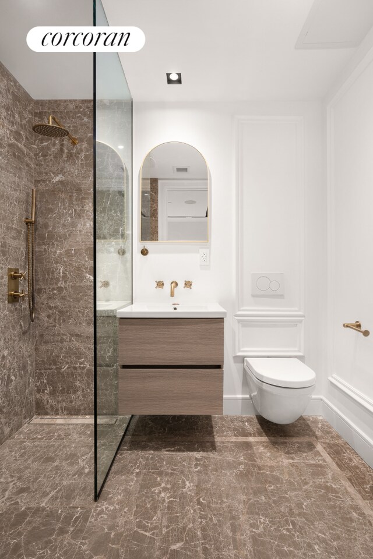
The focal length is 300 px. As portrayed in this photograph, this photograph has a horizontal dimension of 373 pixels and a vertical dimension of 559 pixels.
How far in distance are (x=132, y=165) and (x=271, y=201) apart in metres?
1.14

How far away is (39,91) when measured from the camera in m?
2.29

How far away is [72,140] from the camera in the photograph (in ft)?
7.50

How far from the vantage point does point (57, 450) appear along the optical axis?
1.91 m

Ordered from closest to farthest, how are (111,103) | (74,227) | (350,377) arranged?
1. (111,103)
2. (350,377)
3. (74,227)

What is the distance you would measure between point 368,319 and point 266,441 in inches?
39.5

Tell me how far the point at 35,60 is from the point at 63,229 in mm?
1113

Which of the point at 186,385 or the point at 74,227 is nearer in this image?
the point at 186,385

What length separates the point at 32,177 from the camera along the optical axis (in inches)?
92.6

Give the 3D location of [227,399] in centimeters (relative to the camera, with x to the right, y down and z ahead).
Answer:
(32, 94, 238)

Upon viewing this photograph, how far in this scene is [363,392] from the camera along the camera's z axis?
1850 mm

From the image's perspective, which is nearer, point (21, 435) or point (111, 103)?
point (111, 103)

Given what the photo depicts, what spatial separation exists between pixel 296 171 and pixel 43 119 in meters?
2.04

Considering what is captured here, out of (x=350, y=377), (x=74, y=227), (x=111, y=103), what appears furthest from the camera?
(x=74, y=227)

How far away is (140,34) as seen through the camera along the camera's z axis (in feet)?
4.53

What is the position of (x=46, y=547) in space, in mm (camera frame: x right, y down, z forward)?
(-555, 1062, 1205)

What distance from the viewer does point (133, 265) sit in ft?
7.91

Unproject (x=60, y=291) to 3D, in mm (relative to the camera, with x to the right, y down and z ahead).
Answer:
(-988, 94, 2385)

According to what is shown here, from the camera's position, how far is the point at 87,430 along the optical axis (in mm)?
2197

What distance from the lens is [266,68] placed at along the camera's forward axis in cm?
206

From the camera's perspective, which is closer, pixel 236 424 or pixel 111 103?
pixel 111 103

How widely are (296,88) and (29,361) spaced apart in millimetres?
2877

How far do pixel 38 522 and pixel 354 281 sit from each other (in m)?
2.14
